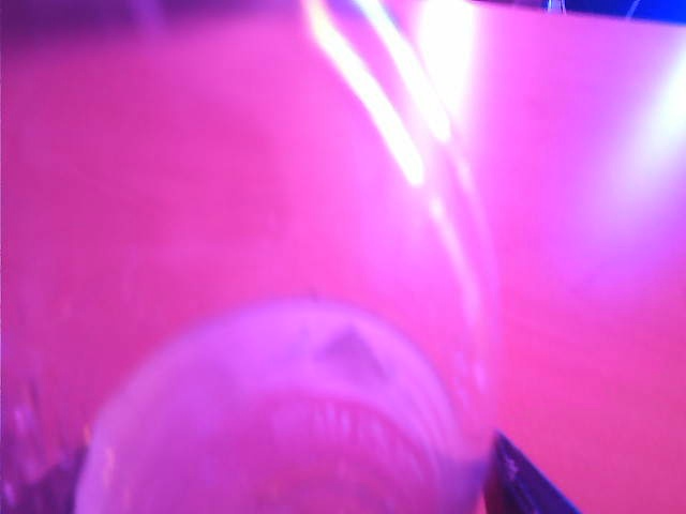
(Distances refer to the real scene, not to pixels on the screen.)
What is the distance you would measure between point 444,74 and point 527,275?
0.245 meters

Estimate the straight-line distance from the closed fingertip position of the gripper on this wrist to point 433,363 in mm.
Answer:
150

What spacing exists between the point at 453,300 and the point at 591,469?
3.89 inches

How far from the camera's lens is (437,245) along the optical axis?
29.1cm

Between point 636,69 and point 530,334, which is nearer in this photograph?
point 530,334

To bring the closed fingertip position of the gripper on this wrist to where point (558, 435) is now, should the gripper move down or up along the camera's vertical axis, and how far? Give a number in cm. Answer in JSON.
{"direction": "down", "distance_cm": 3.9}

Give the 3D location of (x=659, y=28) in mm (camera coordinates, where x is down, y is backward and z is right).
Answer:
(-235, -502, 321)

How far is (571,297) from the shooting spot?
0.853ft

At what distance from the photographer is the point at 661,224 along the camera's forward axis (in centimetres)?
29.7

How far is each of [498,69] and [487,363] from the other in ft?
1.031

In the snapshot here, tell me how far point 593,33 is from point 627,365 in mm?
400

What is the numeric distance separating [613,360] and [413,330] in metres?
0.095

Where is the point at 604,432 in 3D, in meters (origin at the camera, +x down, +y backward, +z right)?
(0.075, -0.209, 0.109)

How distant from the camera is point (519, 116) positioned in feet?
1.275

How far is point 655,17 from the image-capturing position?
0.829 metres

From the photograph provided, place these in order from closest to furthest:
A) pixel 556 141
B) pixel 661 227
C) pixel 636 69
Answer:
pixel 661 227
pixel 556 141
pixel 636 69

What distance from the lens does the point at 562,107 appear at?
0.396 m

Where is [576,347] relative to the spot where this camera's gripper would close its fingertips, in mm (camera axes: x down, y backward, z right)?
(8, -143, 119)

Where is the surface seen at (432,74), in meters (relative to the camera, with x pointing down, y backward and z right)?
(-0.164, -0.441, 0.075)

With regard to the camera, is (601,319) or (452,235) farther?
(452,235)

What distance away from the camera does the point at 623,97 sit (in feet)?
1.329

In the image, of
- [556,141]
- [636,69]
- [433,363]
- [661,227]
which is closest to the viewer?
[433,363]

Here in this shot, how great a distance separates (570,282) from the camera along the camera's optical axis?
26.7 centimetres

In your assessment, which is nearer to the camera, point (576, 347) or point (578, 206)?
point (576, 347)

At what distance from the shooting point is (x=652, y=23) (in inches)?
20.13

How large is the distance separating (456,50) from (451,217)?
0.806 feet
